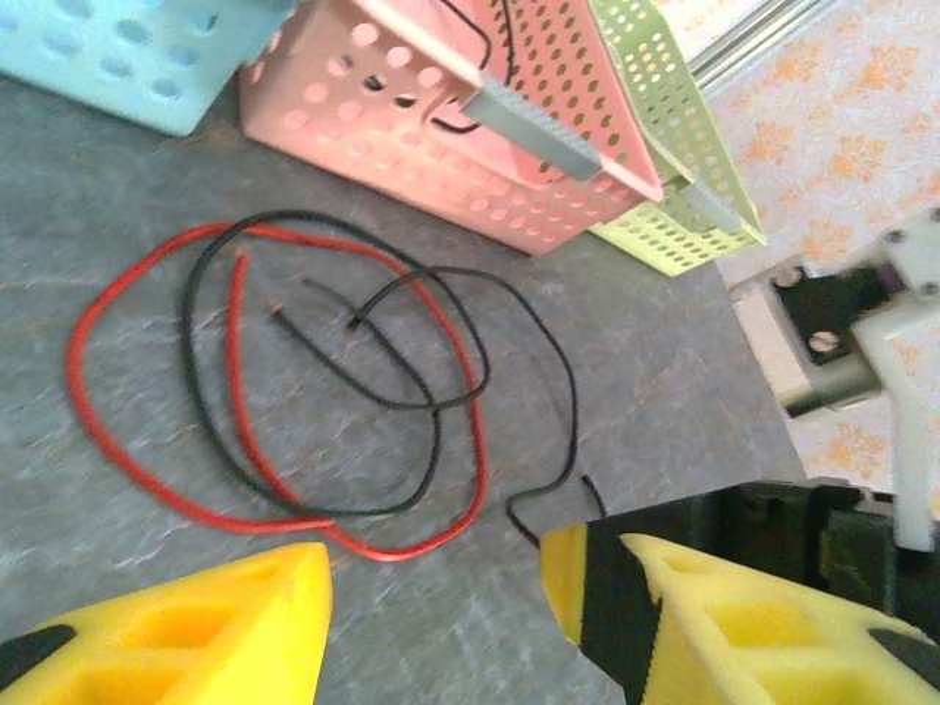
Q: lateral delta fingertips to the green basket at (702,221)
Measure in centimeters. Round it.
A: 17 centimeters to the right.
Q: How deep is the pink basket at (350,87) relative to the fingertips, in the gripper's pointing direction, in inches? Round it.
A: 7 inches.
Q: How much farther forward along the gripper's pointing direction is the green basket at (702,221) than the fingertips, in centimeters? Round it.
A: 36 centimeters from the fingertips.
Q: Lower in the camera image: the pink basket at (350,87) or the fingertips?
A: In the camera image, the fingertips appear lower than the pink basket at (350,87).
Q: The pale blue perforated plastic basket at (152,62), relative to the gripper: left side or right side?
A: Left.
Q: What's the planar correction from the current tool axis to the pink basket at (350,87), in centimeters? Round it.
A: To line the gripper up with the pink basket at (350,87) in its own frame, it should move 5 centimeters to the left and 7 centimeters up.
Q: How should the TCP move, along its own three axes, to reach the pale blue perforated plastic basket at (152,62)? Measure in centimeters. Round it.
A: Move the gripper 10 centimeters to the left, 8 centimeters up and 13 centimeters forward.
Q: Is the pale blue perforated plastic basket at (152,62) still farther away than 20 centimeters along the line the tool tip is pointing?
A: No
